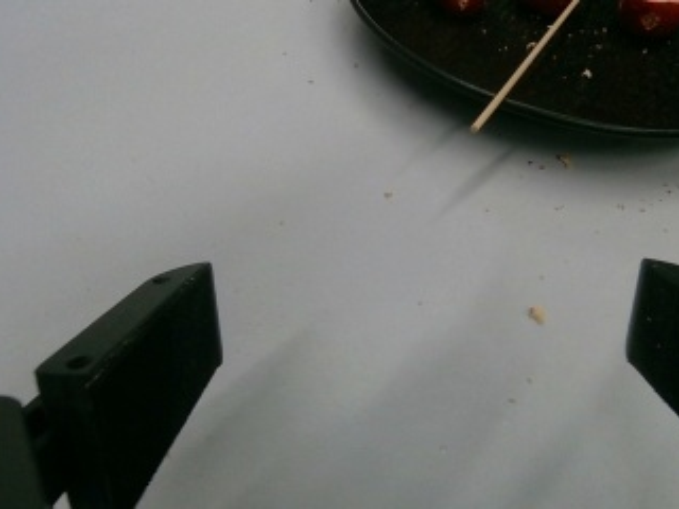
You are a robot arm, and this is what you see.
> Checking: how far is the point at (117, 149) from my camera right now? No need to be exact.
17 centimeters
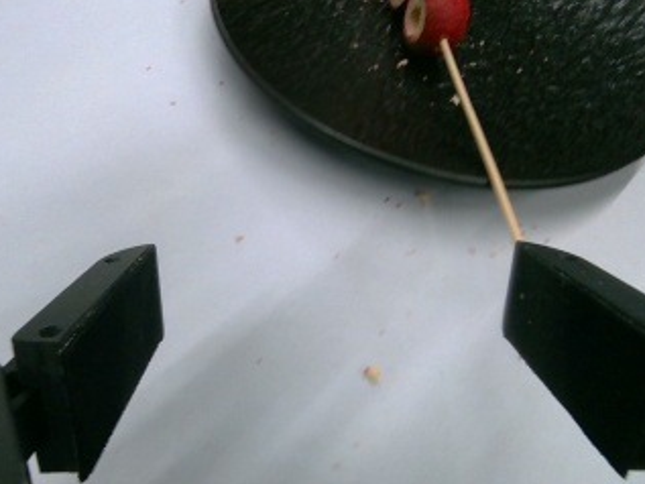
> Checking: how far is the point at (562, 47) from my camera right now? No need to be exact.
22 centimeters
